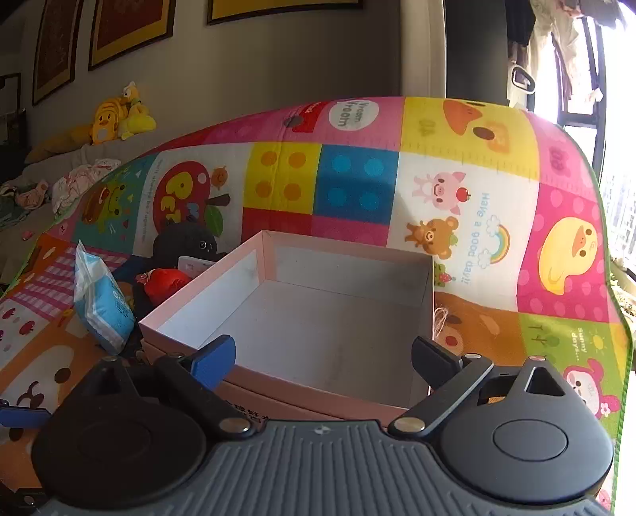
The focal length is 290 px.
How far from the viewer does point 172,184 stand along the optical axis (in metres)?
0.41

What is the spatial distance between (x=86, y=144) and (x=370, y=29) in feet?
5.00

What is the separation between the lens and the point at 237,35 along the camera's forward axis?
975 millimetres

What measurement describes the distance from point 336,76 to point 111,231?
101.5 centimetres

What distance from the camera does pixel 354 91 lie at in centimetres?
103.5

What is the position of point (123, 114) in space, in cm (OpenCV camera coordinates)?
(-103.1, -79.6, 112.6)

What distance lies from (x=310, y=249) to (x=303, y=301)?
2.30 inches

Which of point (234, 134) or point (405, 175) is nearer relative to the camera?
point (405, 175)

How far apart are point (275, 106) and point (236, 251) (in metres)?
1.05

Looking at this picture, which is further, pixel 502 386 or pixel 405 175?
pixel 405 175

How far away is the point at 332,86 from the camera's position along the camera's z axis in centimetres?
103.8

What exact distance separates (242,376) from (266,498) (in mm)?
128

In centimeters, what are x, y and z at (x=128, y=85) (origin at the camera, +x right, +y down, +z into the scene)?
(-103.9, -98.1, 110.7)

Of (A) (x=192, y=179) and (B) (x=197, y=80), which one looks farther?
(B) (x=197, y=80)

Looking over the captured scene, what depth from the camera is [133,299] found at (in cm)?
28.6

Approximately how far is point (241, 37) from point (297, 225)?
3.838 ft

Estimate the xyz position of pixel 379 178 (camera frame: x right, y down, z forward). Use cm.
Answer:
(7.2, -11.2, 35.6)

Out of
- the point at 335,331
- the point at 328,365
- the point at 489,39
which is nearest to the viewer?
the point at 328,365

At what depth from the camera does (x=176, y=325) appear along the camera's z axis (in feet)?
0.71

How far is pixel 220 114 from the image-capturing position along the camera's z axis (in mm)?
1138

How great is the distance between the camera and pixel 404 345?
0.877 feet

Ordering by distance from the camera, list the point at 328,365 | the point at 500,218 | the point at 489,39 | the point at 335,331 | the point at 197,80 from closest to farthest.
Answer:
the point at 328,365 < the point at 335,331 < the point at 500,218 < the point at 489,39 < the point at 197,80

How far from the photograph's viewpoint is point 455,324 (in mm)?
295
